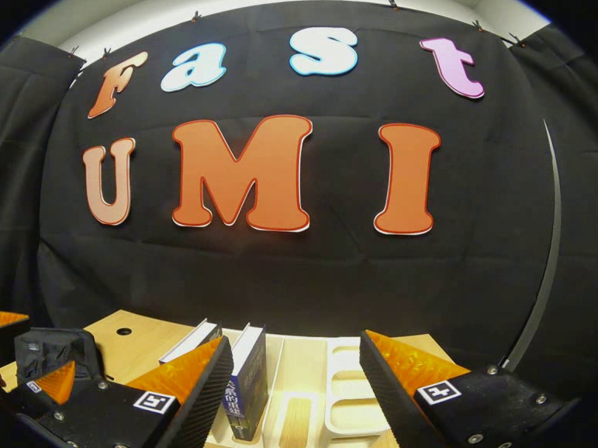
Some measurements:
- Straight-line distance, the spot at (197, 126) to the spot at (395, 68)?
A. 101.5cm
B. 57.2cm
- B
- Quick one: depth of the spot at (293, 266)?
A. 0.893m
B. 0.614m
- B
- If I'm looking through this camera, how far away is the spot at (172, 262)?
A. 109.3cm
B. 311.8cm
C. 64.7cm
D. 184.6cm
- C
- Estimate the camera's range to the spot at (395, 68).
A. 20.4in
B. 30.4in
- A
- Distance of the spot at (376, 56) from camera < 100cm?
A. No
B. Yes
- B
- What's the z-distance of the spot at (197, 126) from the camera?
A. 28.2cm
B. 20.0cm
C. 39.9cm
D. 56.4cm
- D
